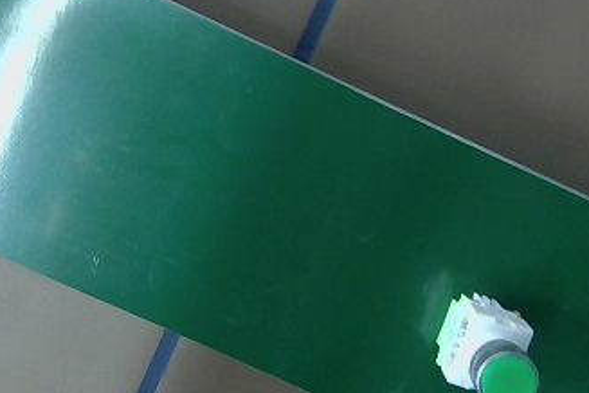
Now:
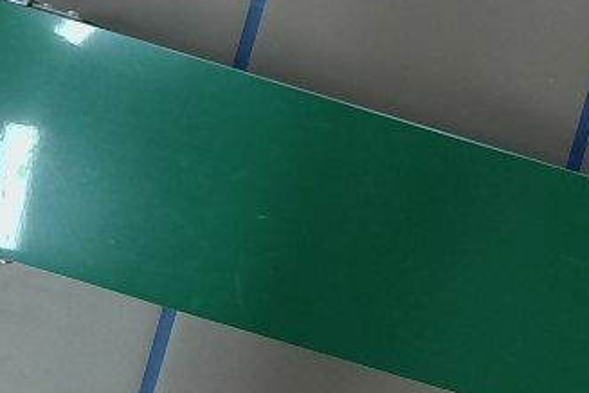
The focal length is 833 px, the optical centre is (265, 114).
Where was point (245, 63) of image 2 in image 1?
[309, 53]
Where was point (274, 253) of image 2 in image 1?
[319, 294]
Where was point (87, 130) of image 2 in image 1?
[113, 115]
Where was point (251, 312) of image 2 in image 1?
[280, 358]
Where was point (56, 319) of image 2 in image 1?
[48, 311]
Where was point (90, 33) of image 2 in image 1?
out of view
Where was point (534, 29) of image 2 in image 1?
out of view
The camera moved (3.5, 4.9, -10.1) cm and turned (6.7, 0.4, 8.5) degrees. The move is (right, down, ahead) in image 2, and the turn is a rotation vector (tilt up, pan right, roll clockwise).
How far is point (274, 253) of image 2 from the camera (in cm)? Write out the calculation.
Same point in image 1: (319, 294)
Lens distortion: small
Corrected for the turn = (319, 294) rotated by (-6.7, -0.4, -8.5) degrees = (349, 389)
Disparity in y = 389 - 253 = 136 px
Pixels from centre = 389 - 114 = 275 px
Depth = (focal length · move down - pixels from centre · move ahead) / disparity = (833 · 4.9 - 275 · (-10.1)) / 136 = (4081.7 - (-2777.5)) / 136 = 6859.2 / 136 = 50.4 cm
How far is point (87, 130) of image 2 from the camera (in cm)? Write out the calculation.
Same point in image 1: (113, 115)
Lens distortion: small
Corrected for the turn = (113, 115) rotated by (-6.7, -0.4, -8.5) degrees = (115, 236)
Disparity in y = 236 - 130 = 106 px
Pixels from centre = 236 - 114 = 122 px
Depth = (focal length · move down - pixels from centre · move ahead) / disparity = (833 · 4.9 - 122 · (-10.1)) / 106 = (4081.7 - (-1232.2)) / 106 = 5313.9 / 106 = 50.1 cm
